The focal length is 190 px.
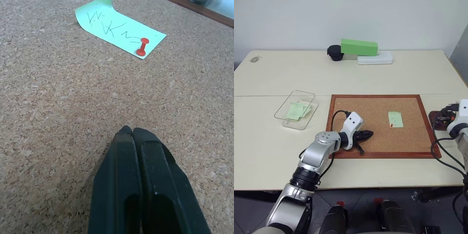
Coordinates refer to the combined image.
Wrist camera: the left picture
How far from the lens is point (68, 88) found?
0.398 feet

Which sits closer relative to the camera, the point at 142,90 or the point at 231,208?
the point at 231,208

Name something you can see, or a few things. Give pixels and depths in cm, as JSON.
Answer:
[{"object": "green note", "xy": [118, 28], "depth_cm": 17.5}, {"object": "red pushpin", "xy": [142, 47], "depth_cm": 15.3}]

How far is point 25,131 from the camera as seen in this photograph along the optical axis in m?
0.099

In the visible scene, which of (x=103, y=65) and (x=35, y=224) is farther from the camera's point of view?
(x=103, y=65)

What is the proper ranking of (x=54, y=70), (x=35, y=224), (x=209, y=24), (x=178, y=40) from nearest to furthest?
1. (x=35, y=224)
2. (x=54, y=70)
3. (x=178, y=40)
4. (x=209, y=24)

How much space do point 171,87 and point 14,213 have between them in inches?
4.69

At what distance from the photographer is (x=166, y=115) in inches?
4.79

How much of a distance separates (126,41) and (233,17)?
188 mm

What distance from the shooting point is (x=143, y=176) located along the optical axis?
0.063 metres

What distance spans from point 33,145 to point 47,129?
11 mm

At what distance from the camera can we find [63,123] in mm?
105

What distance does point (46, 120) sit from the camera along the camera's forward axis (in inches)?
4.11

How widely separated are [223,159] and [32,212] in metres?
0.103

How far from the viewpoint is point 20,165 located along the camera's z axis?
8.8 centimetres

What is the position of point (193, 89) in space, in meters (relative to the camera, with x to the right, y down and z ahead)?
(0.057, -0.020, 0.142)

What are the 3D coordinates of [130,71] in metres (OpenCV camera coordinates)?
(0.010, -0.034, 0.142)

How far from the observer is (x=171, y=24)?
7.87 inches
